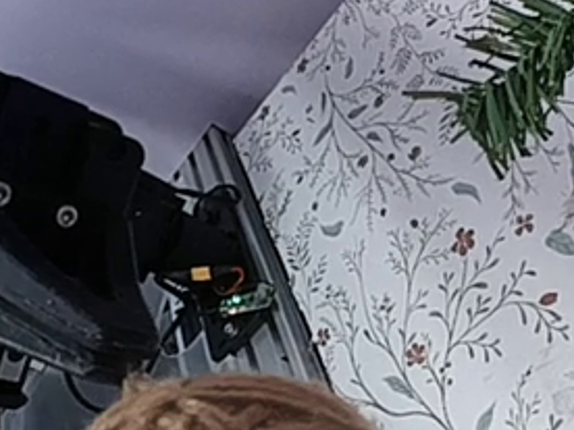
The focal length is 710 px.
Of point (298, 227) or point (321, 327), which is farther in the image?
point (298, 227)

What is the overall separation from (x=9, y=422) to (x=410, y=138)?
28.30 inches

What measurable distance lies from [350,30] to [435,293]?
32.1cm

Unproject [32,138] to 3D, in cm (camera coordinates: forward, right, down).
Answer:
(19.8, -7.5, -2.2)

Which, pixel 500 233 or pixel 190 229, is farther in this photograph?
pixel 190 229

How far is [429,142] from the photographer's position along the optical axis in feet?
1.68

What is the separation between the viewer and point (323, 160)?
60.8 centimetres

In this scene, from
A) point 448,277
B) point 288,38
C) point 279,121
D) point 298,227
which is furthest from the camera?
point 288,38

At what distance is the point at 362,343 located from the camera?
0.47 meters

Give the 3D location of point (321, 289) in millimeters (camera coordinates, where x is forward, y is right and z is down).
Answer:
(533, 26, 56)

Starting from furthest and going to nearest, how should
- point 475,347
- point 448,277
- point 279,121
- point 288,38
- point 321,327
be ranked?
point 288,38 → point 279,121 → point 321,327 → point 448,277 → point 475,347

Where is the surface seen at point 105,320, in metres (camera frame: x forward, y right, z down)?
(0.135, -0.035, 0.021)

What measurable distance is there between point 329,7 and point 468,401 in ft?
1.70

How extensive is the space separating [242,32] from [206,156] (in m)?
0.15

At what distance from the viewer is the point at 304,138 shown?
0.65 metres

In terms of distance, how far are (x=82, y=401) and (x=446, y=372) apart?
0.49 m

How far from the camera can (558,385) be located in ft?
1.13

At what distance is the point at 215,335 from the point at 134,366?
47.2 centimetres

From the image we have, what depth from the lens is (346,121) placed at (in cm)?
60.6

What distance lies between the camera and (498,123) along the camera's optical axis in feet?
0.67

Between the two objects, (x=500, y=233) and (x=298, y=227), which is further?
(x=298, y=227)

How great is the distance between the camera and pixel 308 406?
0.264ft

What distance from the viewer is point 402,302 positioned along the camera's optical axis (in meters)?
0.46
